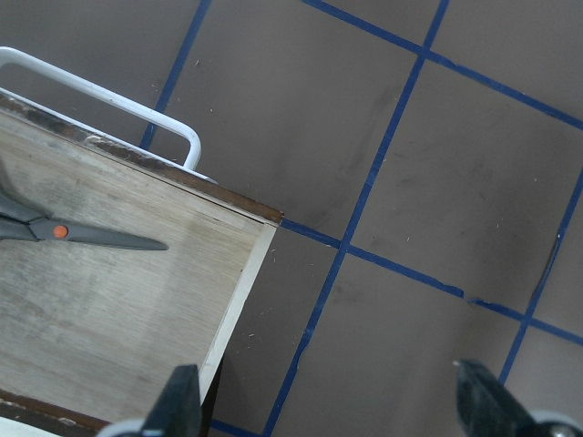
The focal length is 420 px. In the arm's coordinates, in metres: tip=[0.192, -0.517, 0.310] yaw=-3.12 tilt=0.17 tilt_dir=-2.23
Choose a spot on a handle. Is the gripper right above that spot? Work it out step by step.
Handle: at (11, 55)
Going straight down, the gripper lands at: (278, 279)
Gap right in the picture ≈ -0.197 m
Gap up in the picture ≈ 0.184 m
Picture right, in the arm's axes = (cos(yaw), sin(yaw)) = (cos(-3.12), sin(-3.12)) = (-1.000, -0.022)
Picture up, in the arm's axes = (-sin(yaw), cos(yaw)) = (0.022, -1.000)
Move = gap right × picture right + gap up × picture up = -0.197 × (-1.000, -0.022) + 0.184 × (0.022, -1.000) = (0.201, -0.180) m
New position = tip + move = (0.192, -0.517) + (0.201, -0.180) = (0.393, -0.697) m
Length of the move = √(0.201² + (-0.180)²) = 0.270 m
Lined up (within 0.02 m)? 0.270 ≥ 0.02, so no
